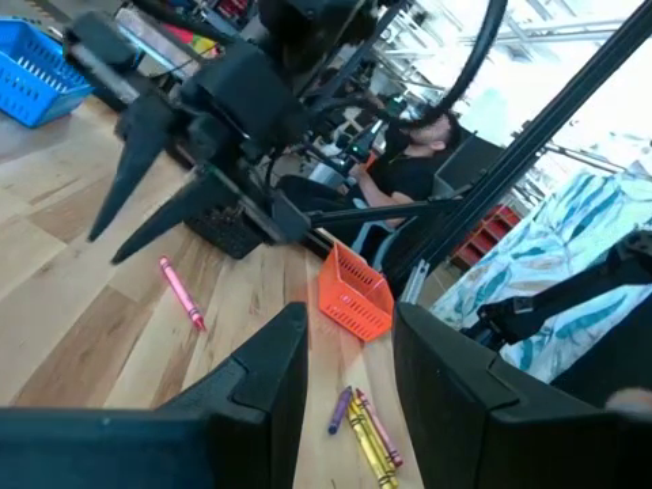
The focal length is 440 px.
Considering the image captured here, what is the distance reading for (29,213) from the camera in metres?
0.359

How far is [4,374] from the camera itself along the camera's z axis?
0.243 metres

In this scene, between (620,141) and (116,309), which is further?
(620,141)

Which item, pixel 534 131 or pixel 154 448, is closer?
pixel 154 448

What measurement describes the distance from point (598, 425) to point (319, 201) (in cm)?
83.5

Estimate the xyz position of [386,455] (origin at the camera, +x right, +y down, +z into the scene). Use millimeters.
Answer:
(59, 207, 429)

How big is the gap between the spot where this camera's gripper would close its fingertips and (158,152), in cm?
20.0

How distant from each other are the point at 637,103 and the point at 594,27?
2.552ft

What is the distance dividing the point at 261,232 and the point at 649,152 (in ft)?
12.299

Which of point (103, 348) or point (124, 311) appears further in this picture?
point (124, 311)

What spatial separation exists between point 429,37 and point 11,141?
13.797 ft

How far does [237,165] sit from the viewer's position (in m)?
0.276

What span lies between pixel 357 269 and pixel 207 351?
387 mm

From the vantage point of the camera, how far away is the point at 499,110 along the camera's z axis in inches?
154.29

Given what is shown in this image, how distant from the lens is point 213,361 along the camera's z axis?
375 millimetres

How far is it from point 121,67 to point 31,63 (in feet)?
1.368

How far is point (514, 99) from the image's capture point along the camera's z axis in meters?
3.867

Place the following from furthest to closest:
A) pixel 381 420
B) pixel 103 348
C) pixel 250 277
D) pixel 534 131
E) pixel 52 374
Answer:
pixel 534 131, pixel 250 277, pixel 381 420, pixel 103 348, pixel 52 374

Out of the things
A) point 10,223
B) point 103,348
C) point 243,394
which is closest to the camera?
point 243,394

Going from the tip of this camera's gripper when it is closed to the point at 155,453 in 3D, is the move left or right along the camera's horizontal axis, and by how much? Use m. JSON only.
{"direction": "left", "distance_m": 0.021}

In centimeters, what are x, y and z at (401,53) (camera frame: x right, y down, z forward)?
(69.5, -176.4, 408.2)

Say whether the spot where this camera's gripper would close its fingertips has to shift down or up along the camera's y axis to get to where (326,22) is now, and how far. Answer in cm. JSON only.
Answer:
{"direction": "up", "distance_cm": 14.6}

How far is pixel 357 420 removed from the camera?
0.455 metres

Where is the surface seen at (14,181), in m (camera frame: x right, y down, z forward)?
(-0.275, -0.056, 0.378)

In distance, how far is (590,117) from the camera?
3.445 metres

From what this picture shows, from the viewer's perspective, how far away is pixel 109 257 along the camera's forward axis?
388 mm

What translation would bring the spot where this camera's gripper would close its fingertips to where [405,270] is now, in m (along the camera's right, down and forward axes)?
(0.136, 0.028, 0.695)
